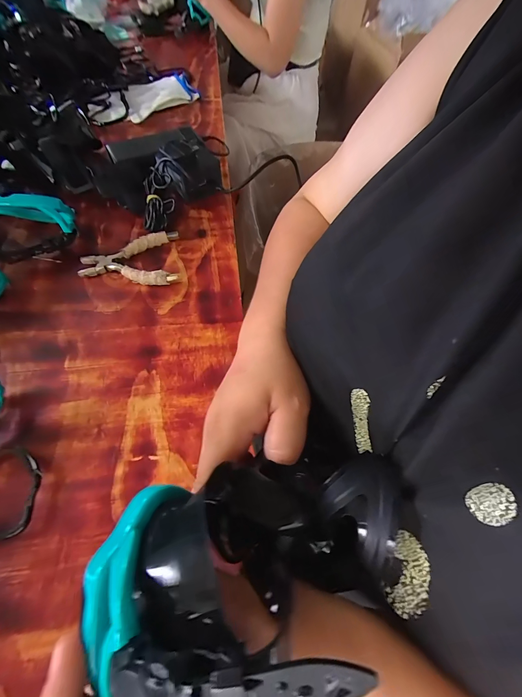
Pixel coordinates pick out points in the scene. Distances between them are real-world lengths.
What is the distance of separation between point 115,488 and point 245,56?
126.1 cm

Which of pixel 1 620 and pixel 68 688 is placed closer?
pixel 68 688

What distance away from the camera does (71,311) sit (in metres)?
0.36

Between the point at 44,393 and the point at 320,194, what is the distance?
34.7 cm

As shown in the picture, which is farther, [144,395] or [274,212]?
[274,212]

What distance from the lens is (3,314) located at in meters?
0.35

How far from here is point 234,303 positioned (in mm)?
370

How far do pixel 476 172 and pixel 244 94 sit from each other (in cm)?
110.5

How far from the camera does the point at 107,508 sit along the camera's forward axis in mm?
255

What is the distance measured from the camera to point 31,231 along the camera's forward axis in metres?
0.43

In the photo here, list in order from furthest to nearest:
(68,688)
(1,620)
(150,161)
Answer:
(150,161)
(1,620)
(68,688)

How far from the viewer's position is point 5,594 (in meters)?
0.23

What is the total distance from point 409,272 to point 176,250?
338 mm

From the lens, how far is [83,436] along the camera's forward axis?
0.28 meters

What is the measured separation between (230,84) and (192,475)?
1.17 meters

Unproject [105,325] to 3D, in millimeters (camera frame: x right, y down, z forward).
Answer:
(-183, -27, 349)

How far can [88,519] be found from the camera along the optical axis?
251mm

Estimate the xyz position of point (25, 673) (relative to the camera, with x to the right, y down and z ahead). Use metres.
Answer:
(-0.163, 0.224, 0.204)

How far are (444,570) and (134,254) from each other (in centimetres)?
43.7

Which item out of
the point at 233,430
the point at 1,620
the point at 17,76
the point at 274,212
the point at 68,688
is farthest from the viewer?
the point at 274,212

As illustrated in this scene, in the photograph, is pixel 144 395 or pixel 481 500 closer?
pixel 481 500

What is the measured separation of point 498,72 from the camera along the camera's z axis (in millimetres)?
139

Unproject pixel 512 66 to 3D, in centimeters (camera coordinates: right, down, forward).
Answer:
(11.5, -12.9, 13.5)
